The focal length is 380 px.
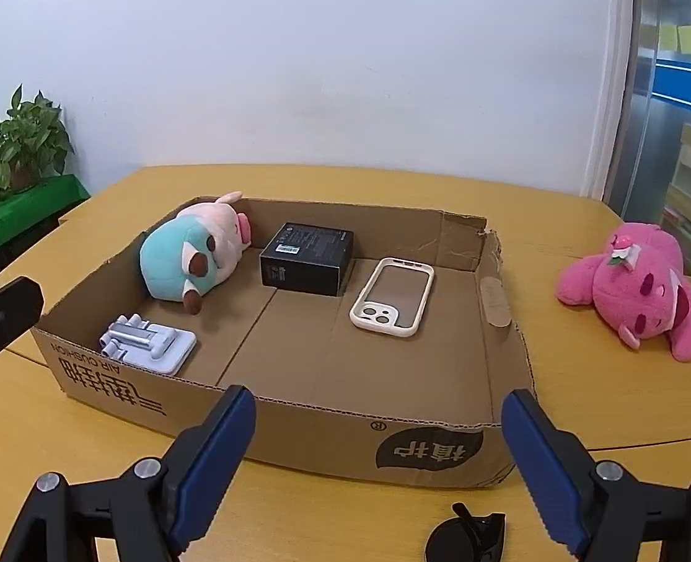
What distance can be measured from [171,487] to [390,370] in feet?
1.02

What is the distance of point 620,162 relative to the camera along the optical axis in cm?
80.7

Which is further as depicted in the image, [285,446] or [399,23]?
[399,23]

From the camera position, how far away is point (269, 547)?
0.22 metres

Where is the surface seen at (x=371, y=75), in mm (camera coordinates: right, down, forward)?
(56, -511, 847)

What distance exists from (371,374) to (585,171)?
2.992 ft

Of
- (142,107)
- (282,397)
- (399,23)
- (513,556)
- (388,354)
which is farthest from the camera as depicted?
(142,107)

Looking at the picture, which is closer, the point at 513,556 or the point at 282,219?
the point at 513,556

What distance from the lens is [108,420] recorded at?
30.0cm

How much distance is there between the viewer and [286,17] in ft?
2.58

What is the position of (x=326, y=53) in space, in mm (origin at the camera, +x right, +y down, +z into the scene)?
(-57, -567, 831)

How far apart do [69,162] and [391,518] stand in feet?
4.83

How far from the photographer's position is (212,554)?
8.25 inches

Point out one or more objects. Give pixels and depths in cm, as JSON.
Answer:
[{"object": "black box", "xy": [310, 257], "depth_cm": 46.3}, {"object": "grey phone stand", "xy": [149, 343], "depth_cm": 34.9}, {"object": "teal-and-pink plush", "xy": [189, 247], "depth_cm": 39.4}, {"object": "pink plush", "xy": [639, 281], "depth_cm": 35.5}, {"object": "shallow cardboard box", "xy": [313, 433], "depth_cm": 23.9}, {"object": "cream phone case", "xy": [392, 297], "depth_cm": 46.7}]

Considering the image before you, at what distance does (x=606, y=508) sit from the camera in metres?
0.06

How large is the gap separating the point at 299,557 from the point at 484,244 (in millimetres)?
431

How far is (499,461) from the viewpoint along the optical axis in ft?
0.75

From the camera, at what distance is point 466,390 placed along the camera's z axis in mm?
341
